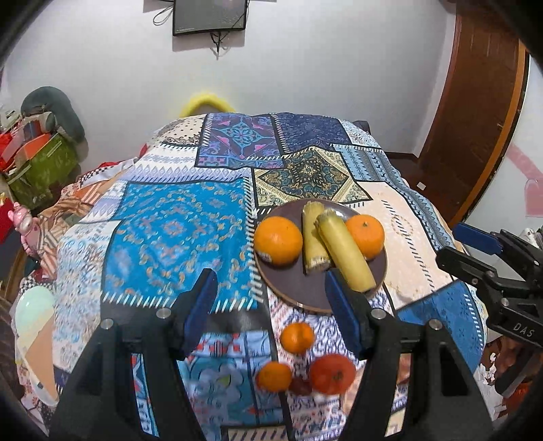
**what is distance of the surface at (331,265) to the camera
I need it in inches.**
I'd estimate 10.4in.

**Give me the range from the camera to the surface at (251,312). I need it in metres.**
It's about 0.221m away.

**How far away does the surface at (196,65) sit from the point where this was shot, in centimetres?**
Estimated at 89.5cm.

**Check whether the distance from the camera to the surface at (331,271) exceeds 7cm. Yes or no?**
yes

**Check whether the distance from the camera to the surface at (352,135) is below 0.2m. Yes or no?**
no

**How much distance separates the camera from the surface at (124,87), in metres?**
It's roughly 0.808m from the lens.

